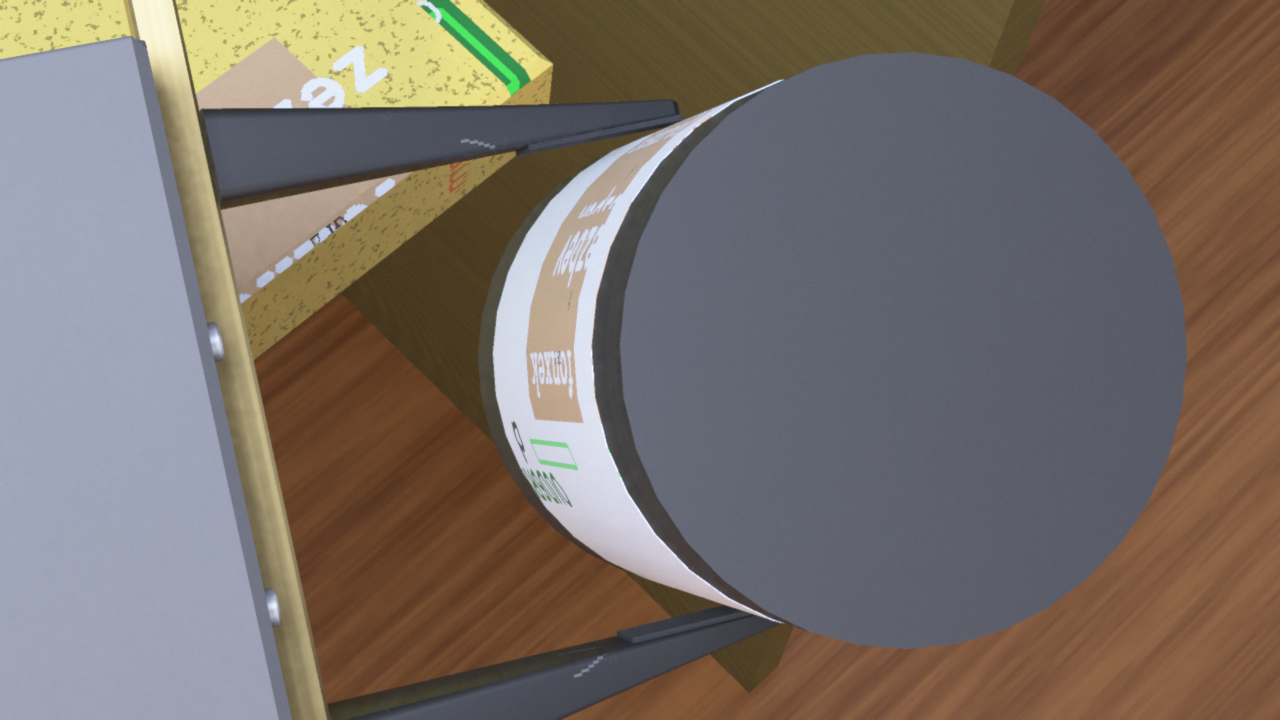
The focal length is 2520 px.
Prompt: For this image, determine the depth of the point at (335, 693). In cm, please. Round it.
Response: Roughly 118 cm.

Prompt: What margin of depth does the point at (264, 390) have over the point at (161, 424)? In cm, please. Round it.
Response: Roughly 95 cm.

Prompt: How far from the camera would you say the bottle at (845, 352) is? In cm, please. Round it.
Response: Roughly 28 cm.

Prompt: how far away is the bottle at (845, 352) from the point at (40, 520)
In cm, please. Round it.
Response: Roughly 10 cm.

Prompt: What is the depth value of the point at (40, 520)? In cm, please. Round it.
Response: Roughly 30 cm.

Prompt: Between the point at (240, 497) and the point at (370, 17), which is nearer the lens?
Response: The point at (240, 497).

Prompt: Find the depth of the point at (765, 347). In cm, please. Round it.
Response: Roughly 28 cm.

